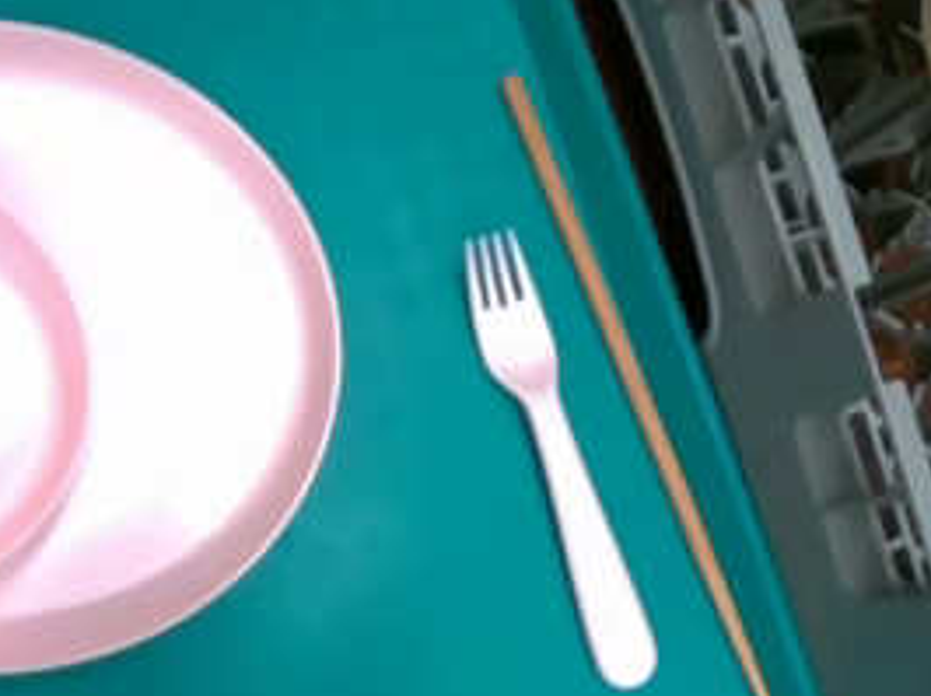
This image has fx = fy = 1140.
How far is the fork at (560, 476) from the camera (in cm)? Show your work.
Actual size: about 16.1 cm
Edges: (480, 238), (631, 686)
Size in the image = sqrt((631 - 480)^2 + (686 - 238)^2) = 473 px
Depth = focal length * actual size / size in the image = 1140 * 16.1 / 473 = 38.8 cm
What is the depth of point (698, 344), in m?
0.402
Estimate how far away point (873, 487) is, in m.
0.344
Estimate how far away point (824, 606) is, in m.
0.387
